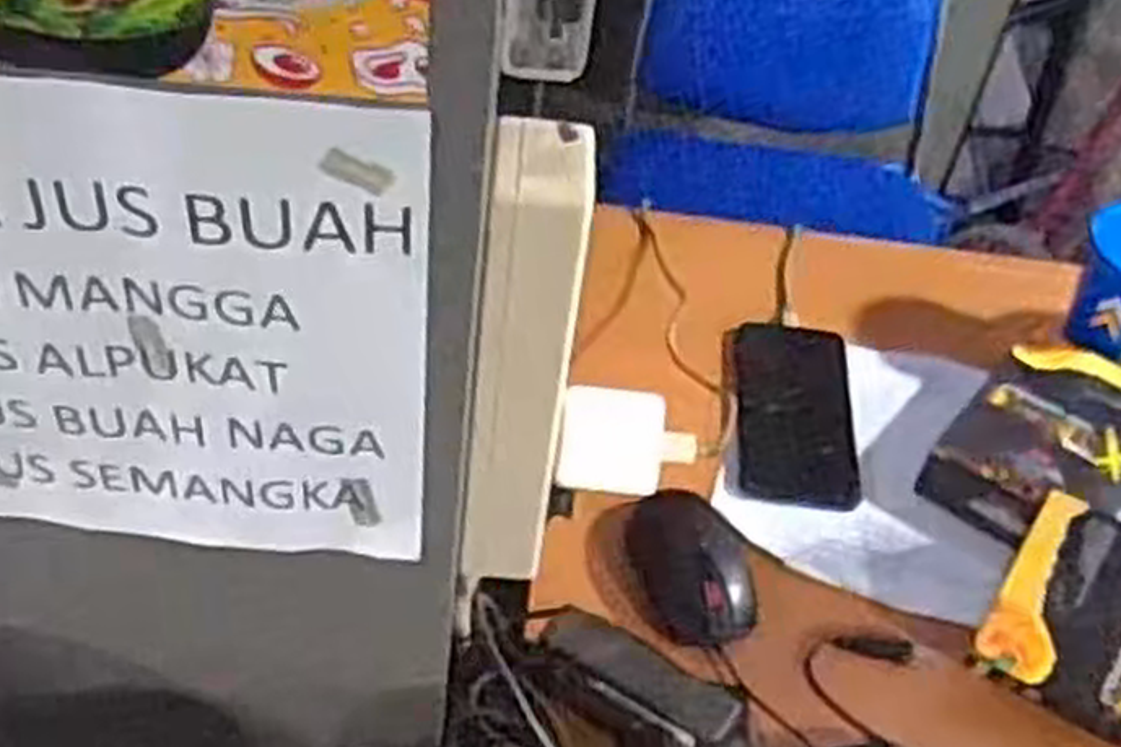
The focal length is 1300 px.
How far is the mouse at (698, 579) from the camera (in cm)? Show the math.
Opposite edges: (690, 491), (690, 646)
Actual span across the view ≈ 9.1 cm
Span in pixels = 646 − 491 = 155 px
Distance = focal length × actual span / span in pixels = 1300 × 9.1 / 155 = 76.3 cm
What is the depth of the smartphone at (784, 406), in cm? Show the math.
Opposite edges: (792, 326), (792, 507)
Actual span across the view ≈ 12.1 cm
Span in pixels = 507 − 326 = 181 px
Distance = focal length × actual span / span in pixels = 1300 × 12.1 / 181 = 86.9 cm
